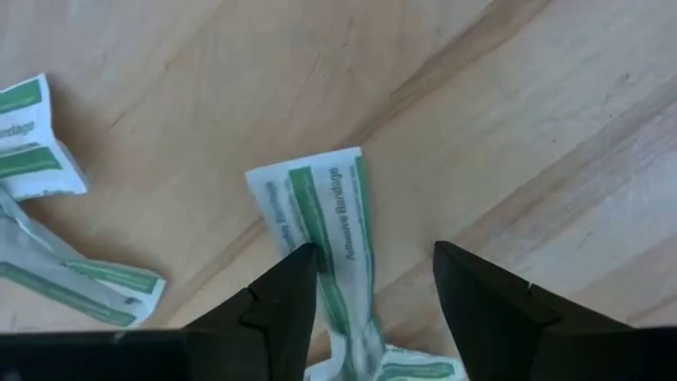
For the white packet at (40, 173) to have a smaller x coordinate than the green-and-white packet at (309, 189), which way must the x-axis increase across the image: right or left?
Right.
Which direction, right or left, is a sideways-moving arm going if it passes over the white packet at (40, 173) before the green-and-white packet at (309, 189)?
Right.
